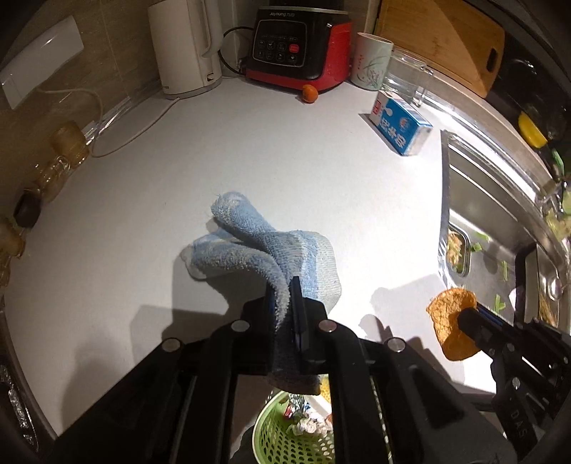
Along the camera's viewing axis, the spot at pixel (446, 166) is 29.7 centimeters out.
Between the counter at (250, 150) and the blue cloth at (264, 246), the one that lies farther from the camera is the counter.
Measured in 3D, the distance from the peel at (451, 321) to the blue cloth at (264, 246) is 14.0 centimeters.
